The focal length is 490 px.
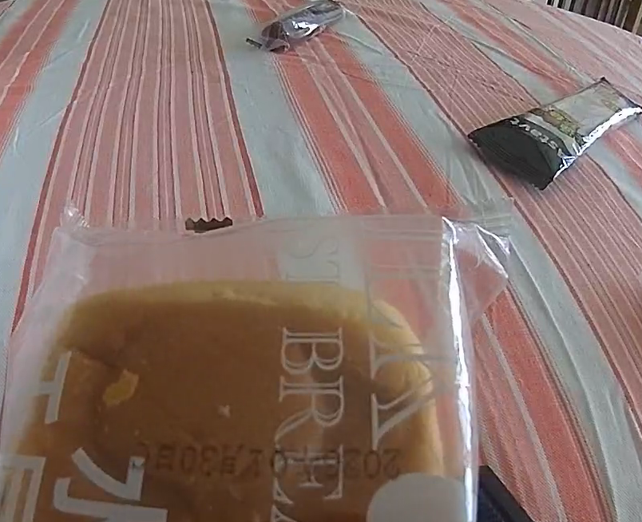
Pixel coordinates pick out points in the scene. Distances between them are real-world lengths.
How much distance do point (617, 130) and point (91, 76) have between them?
33.6 centimetres

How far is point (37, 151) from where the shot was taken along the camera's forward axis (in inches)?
7.50

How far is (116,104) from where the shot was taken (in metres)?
0.222

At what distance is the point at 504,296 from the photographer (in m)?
0.161

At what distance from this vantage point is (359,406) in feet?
0.242

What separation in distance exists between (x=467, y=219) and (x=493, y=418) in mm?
84

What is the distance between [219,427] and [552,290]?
14.2 centimetres

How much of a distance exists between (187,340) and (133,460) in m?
0.022

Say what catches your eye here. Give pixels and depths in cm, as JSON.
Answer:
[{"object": "striped tablecloth", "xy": [152, 117], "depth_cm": 21.4}, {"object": "small dark wrapper", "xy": [300, 21], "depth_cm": 28.6}, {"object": "black packet", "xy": [552, 133], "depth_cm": 22.8}]

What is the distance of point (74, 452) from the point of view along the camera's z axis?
0.208 feet

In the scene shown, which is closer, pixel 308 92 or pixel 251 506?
pixel 251 506

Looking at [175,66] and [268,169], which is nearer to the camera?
[268,169]

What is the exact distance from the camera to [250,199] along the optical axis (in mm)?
178

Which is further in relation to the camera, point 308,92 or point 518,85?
point 518,85

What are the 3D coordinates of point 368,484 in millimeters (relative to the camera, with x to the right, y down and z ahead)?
(8, 32, 66)

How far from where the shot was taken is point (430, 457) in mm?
70

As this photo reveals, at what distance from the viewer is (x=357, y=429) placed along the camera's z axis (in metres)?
0.071

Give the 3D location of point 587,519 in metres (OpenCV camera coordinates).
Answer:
(0.078, 0.067, 0.109)
